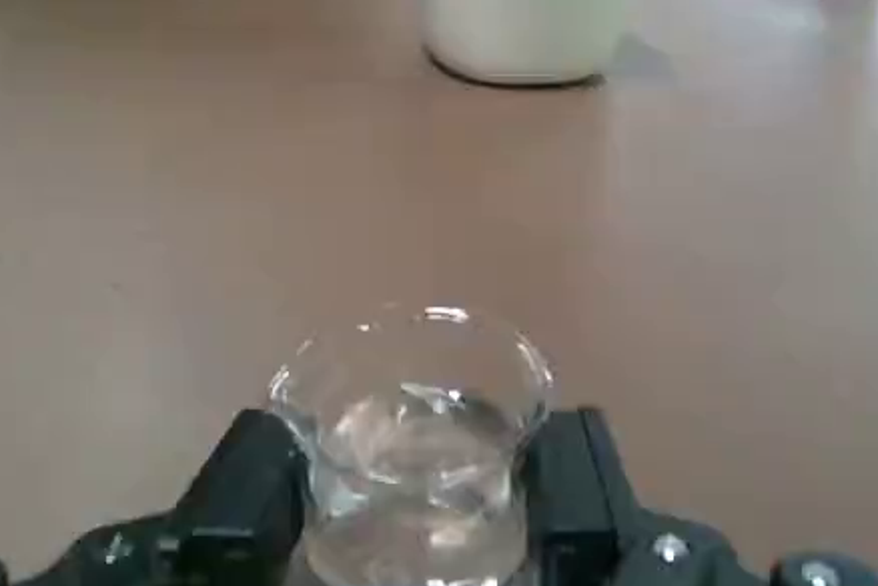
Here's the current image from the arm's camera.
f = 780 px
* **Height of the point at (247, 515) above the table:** 0.073m
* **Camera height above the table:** 0.168m
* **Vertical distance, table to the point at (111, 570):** 0.074m
